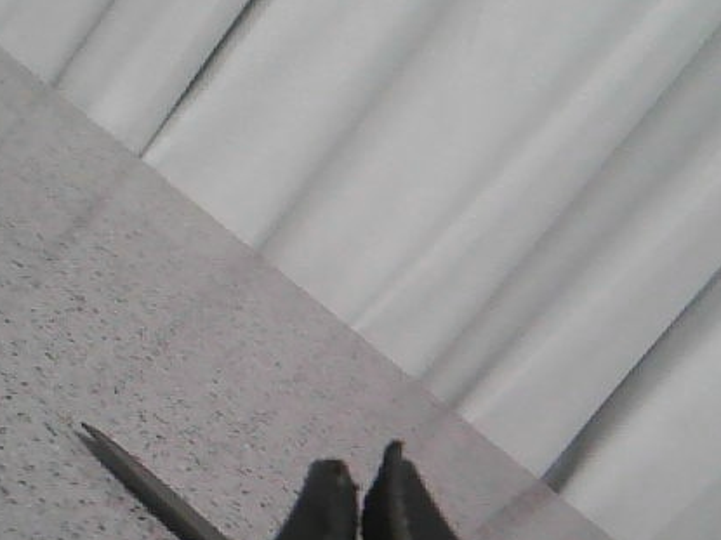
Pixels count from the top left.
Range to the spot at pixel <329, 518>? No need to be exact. ~9 cm
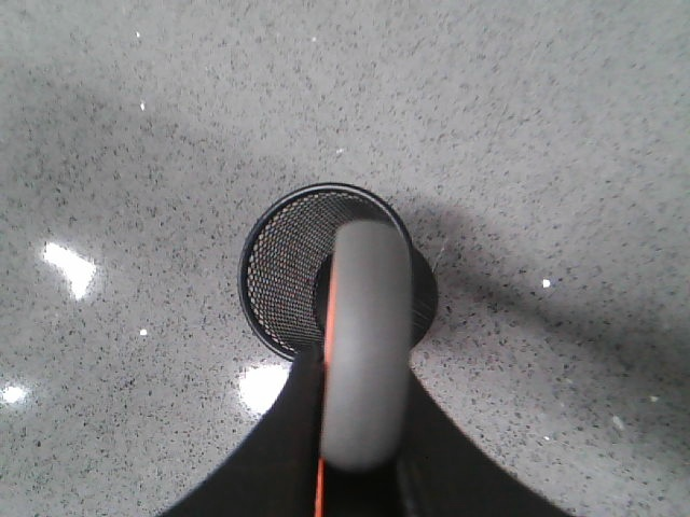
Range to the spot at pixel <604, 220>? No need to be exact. ~31 cm
